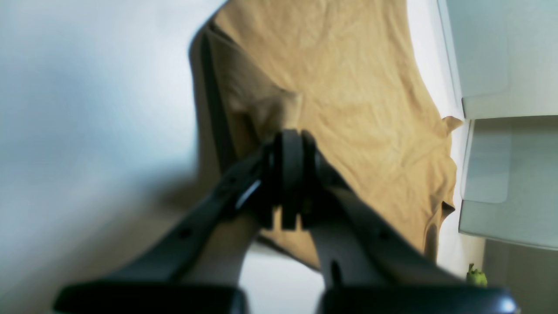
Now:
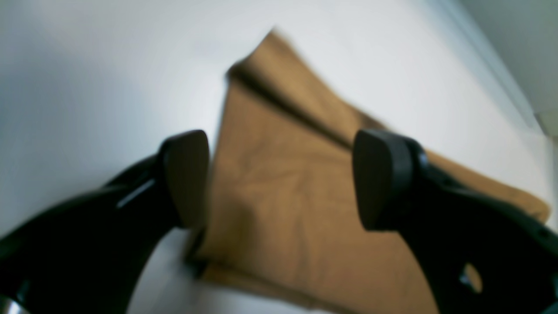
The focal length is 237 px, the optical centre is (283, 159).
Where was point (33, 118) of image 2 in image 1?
out of view
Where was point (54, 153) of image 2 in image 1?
out of view
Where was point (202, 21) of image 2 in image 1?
out of view
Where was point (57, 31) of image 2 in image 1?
out of view
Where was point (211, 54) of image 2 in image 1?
out of view
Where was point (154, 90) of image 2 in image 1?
out of view
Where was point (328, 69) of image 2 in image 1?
out of view
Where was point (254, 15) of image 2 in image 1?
out of view
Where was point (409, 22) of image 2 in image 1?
out of view
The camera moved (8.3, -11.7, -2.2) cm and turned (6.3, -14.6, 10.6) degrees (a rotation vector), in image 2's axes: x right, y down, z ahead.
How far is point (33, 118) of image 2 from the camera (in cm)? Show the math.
In image 1: out of view, so can't triangulate
Depth by eye ≈ 16.1 cm
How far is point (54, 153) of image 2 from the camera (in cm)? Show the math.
In image 1: out of view, so can't triangulate
Depth by eye ≈ 16.3 cm
